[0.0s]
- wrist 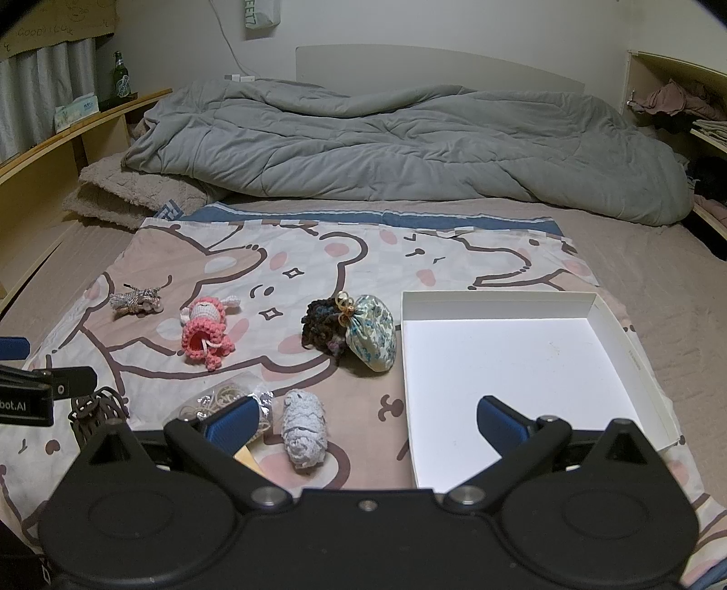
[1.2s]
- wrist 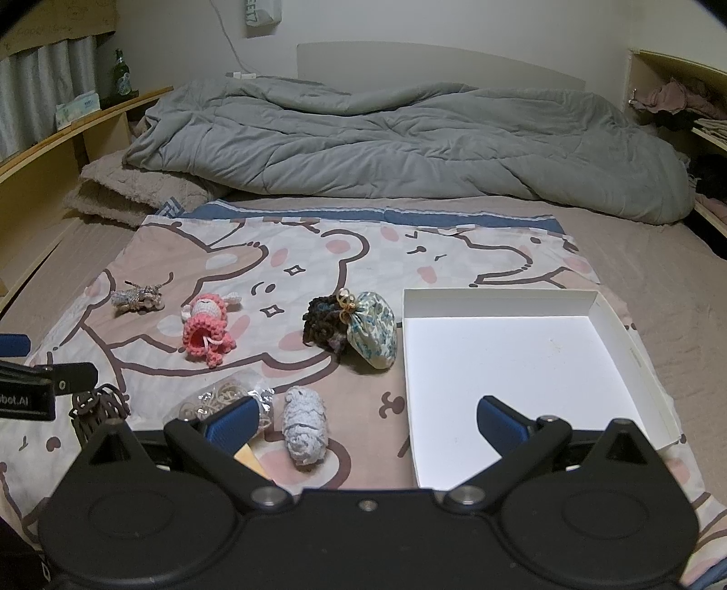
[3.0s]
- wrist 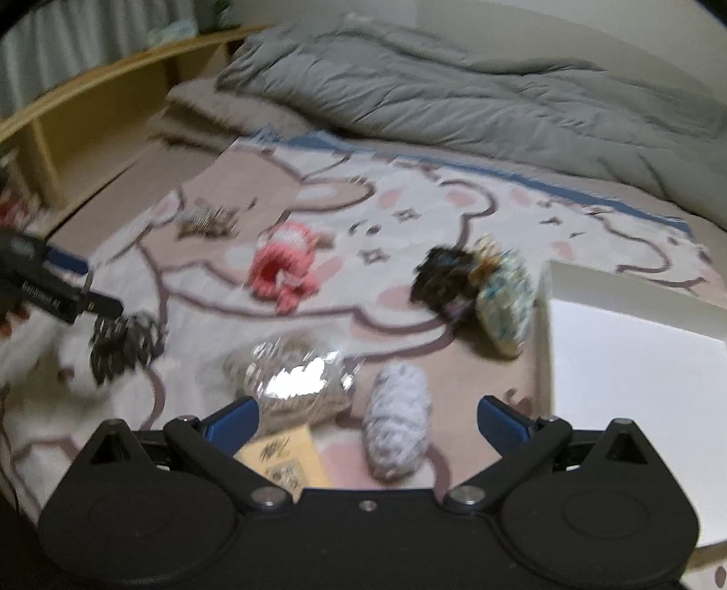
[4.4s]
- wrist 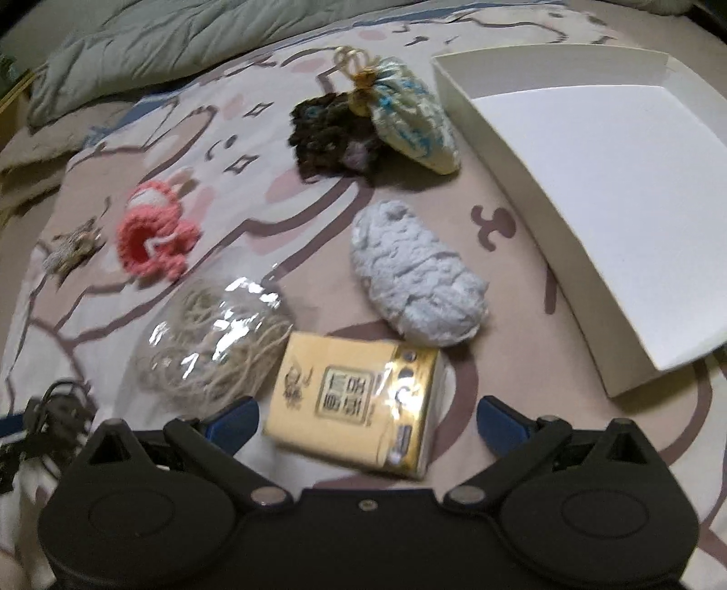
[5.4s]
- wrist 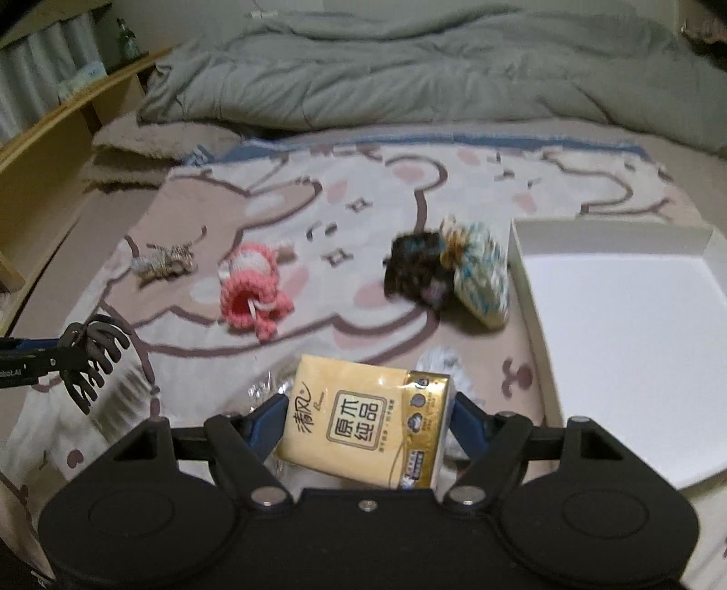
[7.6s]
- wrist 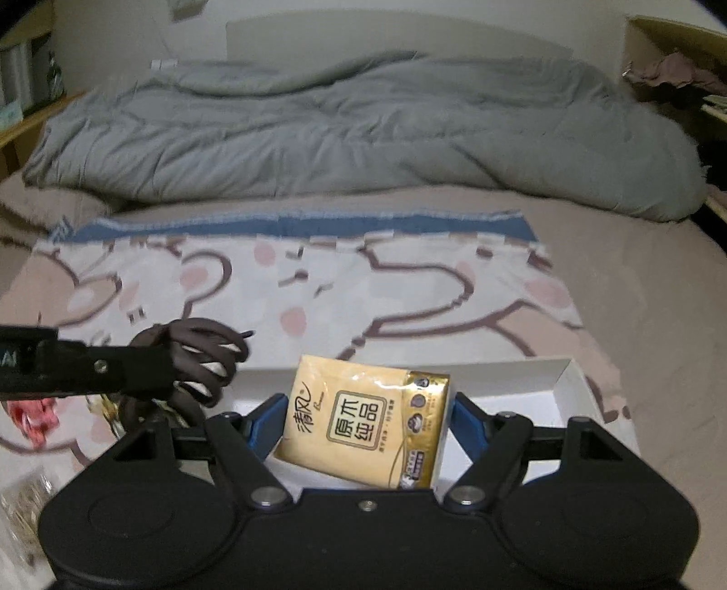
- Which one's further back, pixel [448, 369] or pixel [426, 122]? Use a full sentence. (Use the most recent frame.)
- Depth comparison of pixel [448, 369] and pixel [426, 122]: the farther is pixel [426, 122].
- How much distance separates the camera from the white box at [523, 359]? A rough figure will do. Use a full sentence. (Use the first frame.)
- The camera's distance to the white box at [523, 359] comes out to 42 cm.
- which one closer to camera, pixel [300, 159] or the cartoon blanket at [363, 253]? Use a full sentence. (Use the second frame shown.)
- Of the cartoon blanket at [363, 253] and pixel [300, 159], the one nearer the lens is the cartoon blanket at [363, 253].
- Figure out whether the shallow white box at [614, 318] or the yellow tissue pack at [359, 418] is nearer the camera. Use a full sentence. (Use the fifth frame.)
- Weighing the yellow tissue pack at [359, 418] against the shallow white box at [614, 318] for camera distance, the nearer is the yellow tissue pack.
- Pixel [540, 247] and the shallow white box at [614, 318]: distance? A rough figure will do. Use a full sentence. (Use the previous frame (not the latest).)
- Measured point to point, pixel [540, 247] and the shallow white box at [614, 318] are 11 cm apart.
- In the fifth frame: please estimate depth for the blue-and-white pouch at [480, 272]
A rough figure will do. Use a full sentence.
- The depth of the blue-and-white pouch at [480, 272] is 25 cm.
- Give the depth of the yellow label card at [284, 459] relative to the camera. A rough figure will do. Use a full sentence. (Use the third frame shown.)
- The estimated depth of the yellow label card at [284, 459] from the camera is 20 cm.
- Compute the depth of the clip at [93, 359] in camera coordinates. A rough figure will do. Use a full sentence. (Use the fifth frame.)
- Looking through the camera, the clip at [93, 359] is about 21 cm away.
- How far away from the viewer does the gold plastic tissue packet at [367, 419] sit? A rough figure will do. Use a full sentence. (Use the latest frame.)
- From where the picture was taken, the gold plastic tissue packet at [367, 419] is about 12 cm away.
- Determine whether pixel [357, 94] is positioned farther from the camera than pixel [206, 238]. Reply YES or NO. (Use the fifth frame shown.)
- YES
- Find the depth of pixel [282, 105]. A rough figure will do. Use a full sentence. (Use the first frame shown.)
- The camera sees pixel [282, 105] at a depth of 91 cm.
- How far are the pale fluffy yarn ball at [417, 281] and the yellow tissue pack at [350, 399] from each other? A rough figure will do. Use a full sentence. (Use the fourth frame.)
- The segment joining the pale fluffy yarn ball at [417, 281] and the yellow tissue pack at [350, 399] has a length of 6 cm.
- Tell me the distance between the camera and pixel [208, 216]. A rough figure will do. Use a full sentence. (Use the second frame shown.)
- From the lens, pixel [208, 216] is about 67 cm away.
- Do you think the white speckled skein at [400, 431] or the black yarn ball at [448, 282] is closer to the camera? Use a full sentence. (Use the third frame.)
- Depth-wise, of the white speckled skein at [400, 431] and the black yarn ball at [448, 282], the nearer is the white speckled skein.
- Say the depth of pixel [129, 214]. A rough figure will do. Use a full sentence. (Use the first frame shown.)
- The depth of pixel [129, 214] is 70 cm.
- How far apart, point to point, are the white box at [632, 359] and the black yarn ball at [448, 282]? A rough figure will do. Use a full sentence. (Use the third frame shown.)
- Measured in 3D, the distance from the white box at [632, 359] to the black yarn ball at [448, 282] is 22 cm.
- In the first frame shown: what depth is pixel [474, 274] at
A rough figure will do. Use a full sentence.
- Pixel [474, 274] has a depth from the camera of 56 cm.
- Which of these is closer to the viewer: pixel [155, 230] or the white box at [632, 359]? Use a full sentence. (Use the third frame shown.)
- Of pixel [155, 230] and the white box at [632, 359], the lower depth value goes to the white box at [632, 359].
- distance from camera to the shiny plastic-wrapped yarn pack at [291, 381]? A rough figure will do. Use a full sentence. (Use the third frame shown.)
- Relative to the camera, the shiny plastic-wrapped yarn pack at [291, 381] sits at a depth of 24 cm.
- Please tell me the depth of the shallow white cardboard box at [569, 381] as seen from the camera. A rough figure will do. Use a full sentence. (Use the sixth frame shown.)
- Looking through the camera, the shallow white cardboard box at [569, 381] is about 27 cm away.
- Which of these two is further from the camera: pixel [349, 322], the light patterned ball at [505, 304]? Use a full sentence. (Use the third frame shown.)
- Between pixel [349, 322] and the light patterned ball at [505, 304], the one lying at greater depth is pixel [349, 322].
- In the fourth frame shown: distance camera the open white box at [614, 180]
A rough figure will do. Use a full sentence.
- From where the picture was taken, the open white box at [614, 180] is about 18 cm away.
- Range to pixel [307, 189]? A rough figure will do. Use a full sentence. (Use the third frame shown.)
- The depth of pixel [307, 189] is 52 cm.
